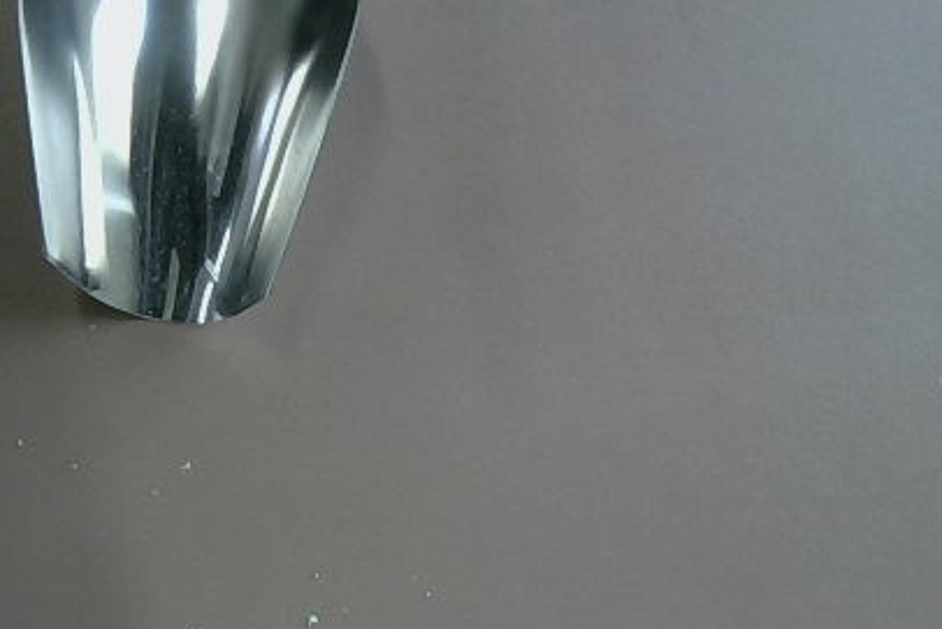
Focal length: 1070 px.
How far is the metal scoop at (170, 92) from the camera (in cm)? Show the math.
Physical size ≈ 8.8 cm
Edges: (24, 92), (337, 92)
Size in the image = 337 - 24 = 313 px
Depth = focal length * physical size / size in the image = 1070 * 8.8 / 313 = 30.1 cm
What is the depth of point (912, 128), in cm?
34.6
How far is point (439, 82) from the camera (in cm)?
33.9
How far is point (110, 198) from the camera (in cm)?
31.5
